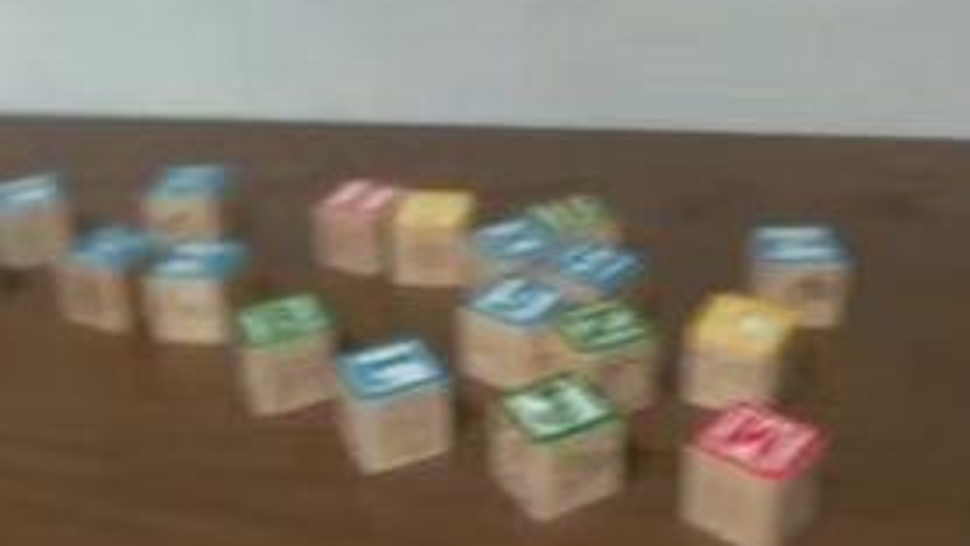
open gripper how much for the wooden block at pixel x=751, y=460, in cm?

roughly 4.3 cm

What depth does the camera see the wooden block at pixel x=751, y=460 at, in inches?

That's 13.3 in.

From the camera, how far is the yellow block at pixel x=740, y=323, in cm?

I'd say 40.1 cm.

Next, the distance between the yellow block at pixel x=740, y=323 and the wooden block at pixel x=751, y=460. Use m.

My estimate is 0.075 m.

